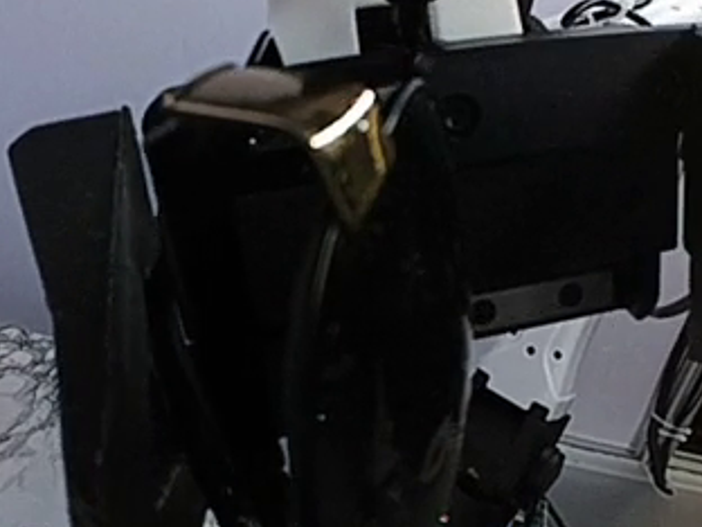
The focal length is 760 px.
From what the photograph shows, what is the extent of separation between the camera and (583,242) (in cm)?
14.8

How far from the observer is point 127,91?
671 millimetres

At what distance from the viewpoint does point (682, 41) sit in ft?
0.416

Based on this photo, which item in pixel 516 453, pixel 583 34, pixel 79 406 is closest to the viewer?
pixel 79 406

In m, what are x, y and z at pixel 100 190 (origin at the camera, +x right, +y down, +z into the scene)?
(-0.035, -0.010, 0.101)

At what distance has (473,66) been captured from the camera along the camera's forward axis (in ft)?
0.411

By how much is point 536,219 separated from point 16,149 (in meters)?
0.095

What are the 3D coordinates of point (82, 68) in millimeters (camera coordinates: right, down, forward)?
(-251, -181, 664)

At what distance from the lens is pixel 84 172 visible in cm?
10.4

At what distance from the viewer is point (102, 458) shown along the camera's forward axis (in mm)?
70

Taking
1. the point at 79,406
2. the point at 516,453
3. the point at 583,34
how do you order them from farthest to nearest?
the point at 516,453 → the point at 583,34 → the point at 79,406

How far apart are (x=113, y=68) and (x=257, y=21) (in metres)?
0.141

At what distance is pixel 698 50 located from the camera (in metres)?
0.126

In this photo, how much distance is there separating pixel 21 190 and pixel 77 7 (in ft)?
2.038

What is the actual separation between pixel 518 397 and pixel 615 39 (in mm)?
378

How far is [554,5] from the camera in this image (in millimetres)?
625

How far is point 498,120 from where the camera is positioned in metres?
0.130

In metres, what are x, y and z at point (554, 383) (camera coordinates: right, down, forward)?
(0.132, 0.078, 0.478)

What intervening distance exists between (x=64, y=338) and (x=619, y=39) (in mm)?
103

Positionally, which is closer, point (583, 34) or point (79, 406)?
point (79, 406)

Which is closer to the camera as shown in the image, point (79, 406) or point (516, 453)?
point (79, 406)

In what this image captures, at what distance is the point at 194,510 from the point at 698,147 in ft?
0.356
